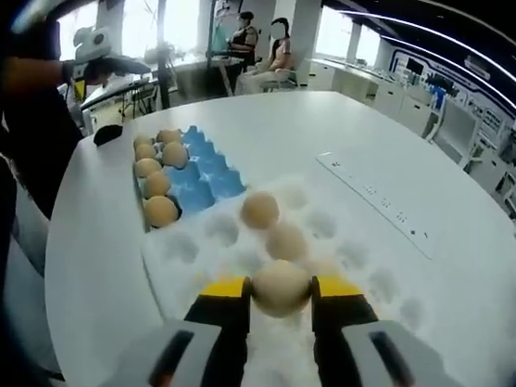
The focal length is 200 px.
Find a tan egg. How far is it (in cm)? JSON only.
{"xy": [260, 212], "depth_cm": 20.5}
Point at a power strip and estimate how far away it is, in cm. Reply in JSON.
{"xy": [422, 237], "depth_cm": 25.8}
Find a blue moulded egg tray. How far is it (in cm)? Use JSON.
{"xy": [207, 181], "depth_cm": 24.7}
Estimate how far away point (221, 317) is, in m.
0.06
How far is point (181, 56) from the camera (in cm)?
213.4
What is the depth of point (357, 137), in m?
0.50
